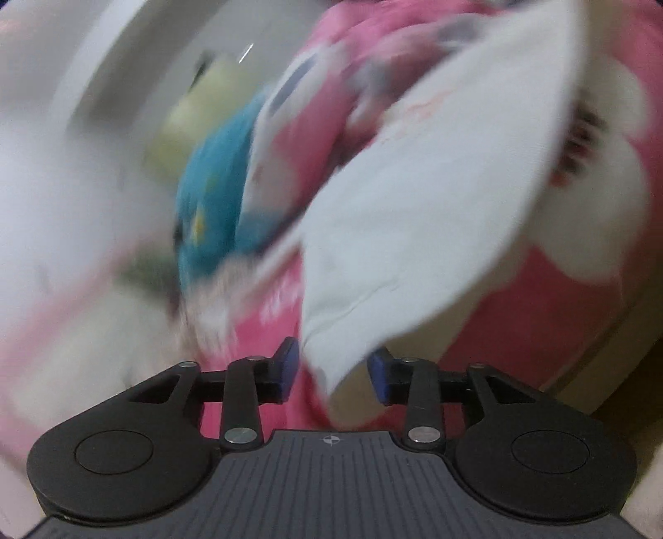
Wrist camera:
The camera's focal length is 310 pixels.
pixel (74, 225)-pixel (115, 101) closer to camera: pixel (74, 225)
pixel (233, 148)-pixel (420, 74) closer to camera: pixel (420, 74)
pixel (136, 196)-pixel (163, 383) closer to camera: pixel (163, 383)
